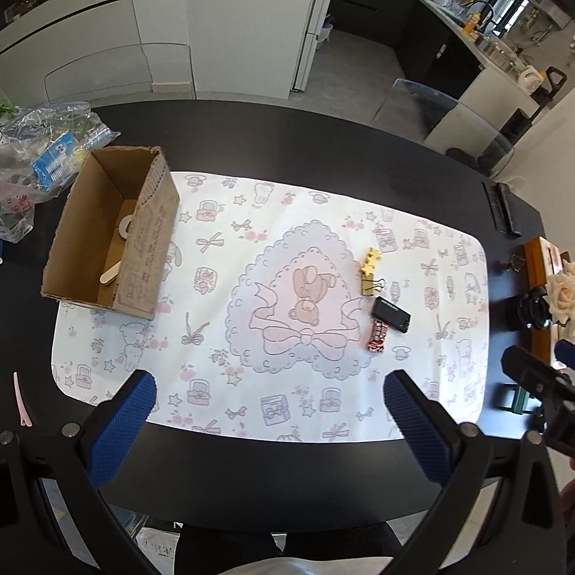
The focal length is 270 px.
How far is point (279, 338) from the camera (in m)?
0.378
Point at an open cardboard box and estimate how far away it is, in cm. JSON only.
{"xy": [111, 241], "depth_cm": 37.5}
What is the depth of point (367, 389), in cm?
37.5
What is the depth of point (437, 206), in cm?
45.9
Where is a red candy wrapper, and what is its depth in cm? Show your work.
Pixel: (377, 335)
Edge pixels: (373, 352), (382, 322)
Span in pixels = √((382 − 373)² + (352 − 322)²) = 31 px
Physical span ≈ 4.7 cm
Depth = focal length × physical span ÷ span in pixels = 270 × 4.7 ÷ 31 = 40.9 cm
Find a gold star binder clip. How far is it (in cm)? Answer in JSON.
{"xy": [370, 272], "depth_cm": 39.9}
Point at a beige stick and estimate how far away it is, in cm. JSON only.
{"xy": [111, 271], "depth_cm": 35.5}
